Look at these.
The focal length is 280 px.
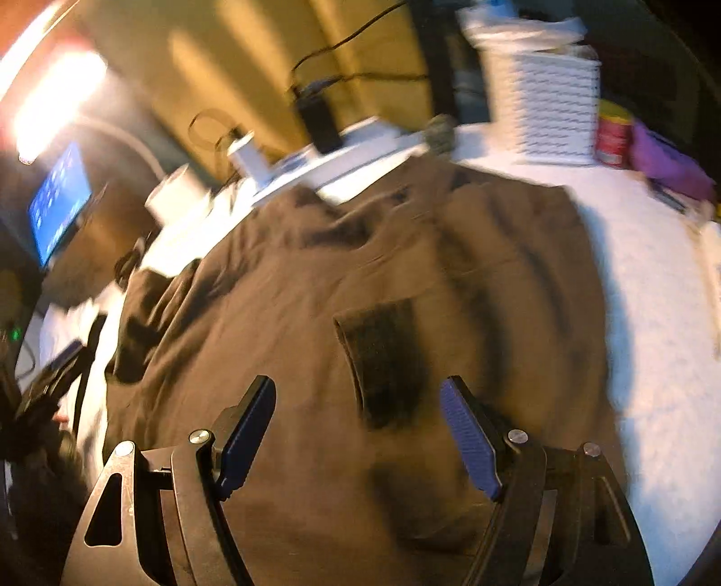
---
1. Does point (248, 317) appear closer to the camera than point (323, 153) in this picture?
yes
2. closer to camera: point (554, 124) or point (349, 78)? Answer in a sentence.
Point (554, 124) is nearer the lens.
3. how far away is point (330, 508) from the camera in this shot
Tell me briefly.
Approximately 11.6 centimetres.
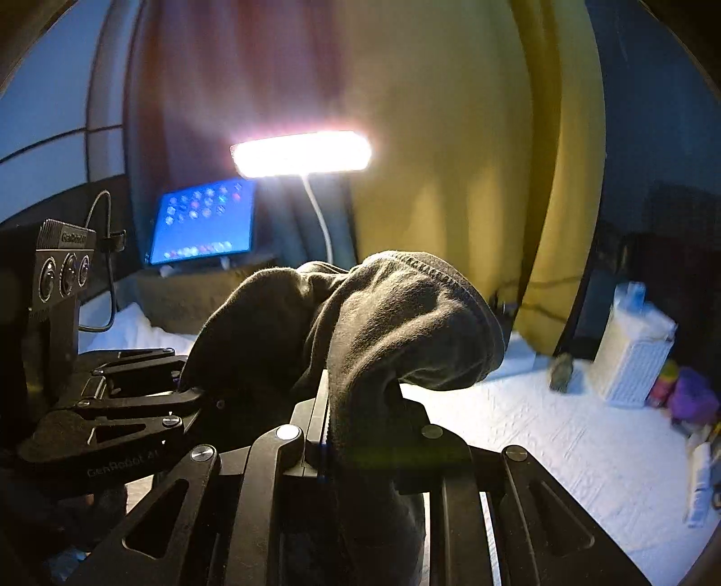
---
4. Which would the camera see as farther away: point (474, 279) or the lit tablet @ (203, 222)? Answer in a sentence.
The farther one is the lit tablet @ (203, 222).
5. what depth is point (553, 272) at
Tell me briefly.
28.9 centimetres.
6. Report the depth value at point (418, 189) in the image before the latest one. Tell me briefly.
Approximately 20.1 centimetres.
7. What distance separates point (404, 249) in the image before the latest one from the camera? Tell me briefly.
Roughly 17.8 centimetres.
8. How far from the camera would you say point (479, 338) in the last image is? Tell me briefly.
Somewhere near 8.3 centimetres.
